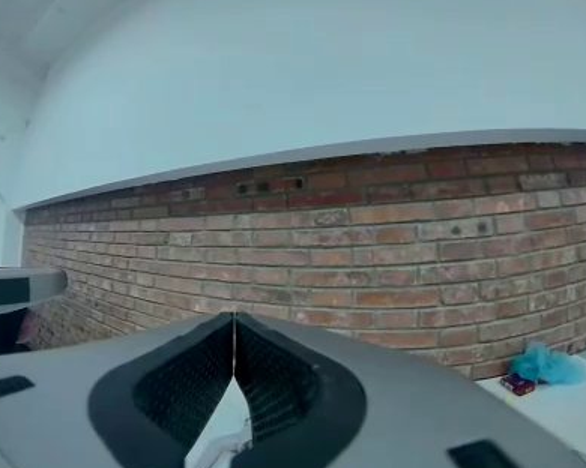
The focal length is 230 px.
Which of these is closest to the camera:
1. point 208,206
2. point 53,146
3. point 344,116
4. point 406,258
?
point 344,116

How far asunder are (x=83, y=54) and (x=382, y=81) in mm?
2177

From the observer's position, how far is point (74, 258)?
3.105 feet

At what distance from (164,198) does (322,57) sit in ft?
2.58

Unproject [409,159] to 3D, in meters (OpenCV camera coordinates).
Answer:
(0.358, -0.212, 0.653)

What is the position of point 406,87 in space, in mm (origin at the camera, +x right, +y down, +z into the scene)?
(320, -372, 525)

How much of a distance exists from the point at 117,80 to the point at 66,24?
59.08 inches

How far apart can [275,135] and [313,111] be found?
4.85 inches

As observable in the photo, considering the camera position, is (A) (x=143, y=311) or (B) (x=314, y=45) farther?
(A) (x=143, y=311)

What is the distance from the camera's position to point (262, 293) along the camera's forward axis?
0.72 metres

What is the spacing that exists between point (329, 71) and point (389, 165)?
1.078 ft

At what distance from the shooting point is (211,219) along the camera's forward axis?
2.540 feet

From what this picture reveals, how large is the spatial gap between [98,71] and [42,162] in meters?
0.79

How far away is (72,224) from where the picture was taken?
977mm

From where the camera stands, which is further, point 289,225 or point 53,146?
point 53,146

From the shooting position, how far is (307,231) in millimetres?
704

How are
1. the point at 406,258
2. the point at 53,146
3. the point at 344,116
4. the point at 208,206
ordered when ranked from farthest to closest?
the point at 53,146 > the point at 208,206 > the point at 406,258 > the point at 344,116

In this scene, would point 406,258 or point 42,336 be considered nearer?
point 406,258

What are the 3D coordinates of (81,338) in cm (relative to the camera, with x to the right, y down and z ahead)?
(-113.7, 64.9, 88.9)

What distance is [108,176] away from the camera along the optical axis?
28.82 inches

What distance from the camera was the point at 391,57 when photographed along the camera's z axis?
53.6 centimetres

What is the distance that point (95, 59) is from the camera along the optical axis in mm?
893

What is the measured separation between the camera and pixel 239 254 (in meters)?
0.74
